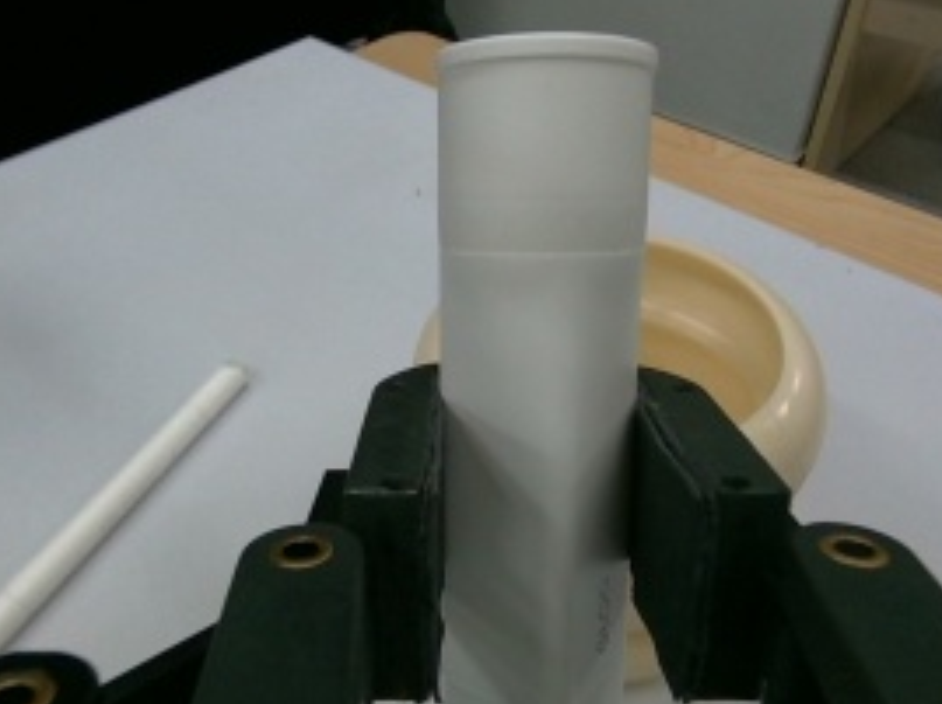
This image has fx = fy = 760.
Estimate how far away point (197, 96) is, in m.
0.514
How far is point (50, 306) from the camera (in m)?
0.361
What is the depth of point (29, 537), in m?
0.269
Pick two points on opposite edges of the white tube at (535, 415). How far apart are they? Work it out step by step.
Real size ≈ 2.1 cm
Opposite edges: (449, 415), (628, 415)
Size in pixels = 628 - 449 = 179 px
